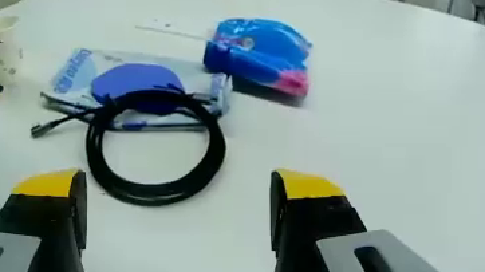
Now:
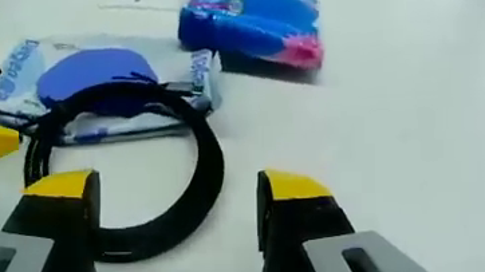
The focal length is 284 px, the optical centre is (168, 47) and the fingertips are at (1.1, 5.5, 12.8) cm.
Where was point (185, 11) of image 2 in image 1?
[210, 44]
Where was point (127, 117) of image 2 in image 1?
[161, 115]
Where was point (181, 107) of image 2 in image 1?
[201, 112]
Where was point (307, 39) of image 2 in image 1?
[298, 73]
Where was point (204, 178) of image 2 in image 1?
[211, 157]
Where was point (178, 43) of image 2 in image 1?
[203, 67]
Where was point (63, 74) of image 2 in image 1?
[112, 79]
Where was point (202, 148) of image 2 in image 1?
[212, 141]
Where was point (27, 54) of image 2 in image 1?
[82, 60]
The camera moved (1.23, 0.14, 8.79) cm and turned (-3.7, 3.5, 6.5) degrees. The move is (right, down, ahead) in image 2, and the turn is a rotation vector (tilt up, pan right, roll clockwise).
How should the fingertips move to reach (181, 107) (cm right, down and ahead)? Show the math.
Match in image 1: (201, 112)
Lens distortion: small
Corrected for the turn = (201, 112) rotated by (3.7, -3.5, -6.5) degrees = (189, 90)
Parallax in y = 90 - 107 = -17 px
Pixels from centre = 90 - 47 = 43 px
Depth = (focal length * move down - pixels from centre * move ahead) / parallax = (284 * 0.14 - 43 * 8.79) / (-17) = (39.76 - 377.97) / (-17) = -338.21 / (-17) = 19.9 cm
Right of the camera = (x - centre x) * depth / focal length = (181 - 168) * 19.9 / 284 = 0.9 cm
Down from the camera = (y - centre y) * depth / focal length = (107 - 47) * 19.9 / 284 = 4.2 cm
From the fingertips = (right, down, depth) - fingertips = (0.9, 4.2, 19.9) - (1.1, 5.5, 12.8) = (-0.2, -1.3, 7.1) cm
If I closed now, would that point be between the fingertips? no
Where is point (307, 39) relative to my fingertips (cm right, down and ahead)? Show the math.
Match in image 1: (298, 73)
Lens distortion: large, but it mostly cancels out here
Corrected for the turn = (298, 73) rotated by (3.7, -3.5, -6.5) degrees = (278, 41)
Parallax in x = 278 - 307 = -29 px
Pixels from centre = 278 - 168 = 110 px
Depth = (focal length * move right - pixels from centre * move ahead) / parallax = (284 * 1.23 - 110 * 8.79) / (-29) = (349.32 - 966.9) / (-29) = -617.58 / (-29) = 21.3 cm
Right of the camera: about 11.3 cm
Down from the camera: about -0.7 cm
From the fingertips = (right, down, depth) - fingertips = (11.3, -0.7, 21.3) - (1.1, 5.5, 12.8) = (10.2, -6.2, 8.5) cm
If I closed now, would that point be between the fingertips? no
